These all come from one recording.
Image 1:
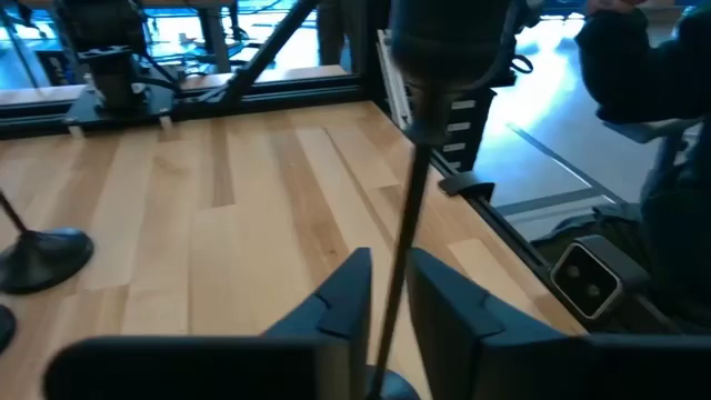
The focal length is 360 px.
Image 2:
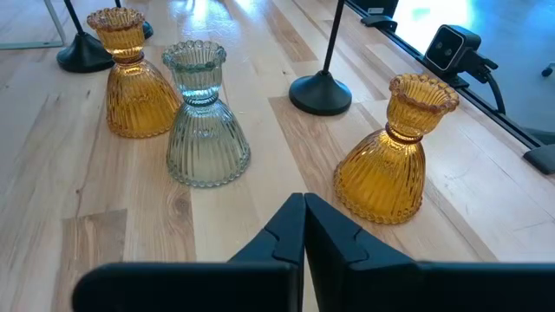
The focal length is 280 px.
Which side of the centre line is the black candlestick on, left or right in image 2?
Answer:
left
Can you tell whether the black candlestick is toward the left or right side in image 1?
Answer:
left
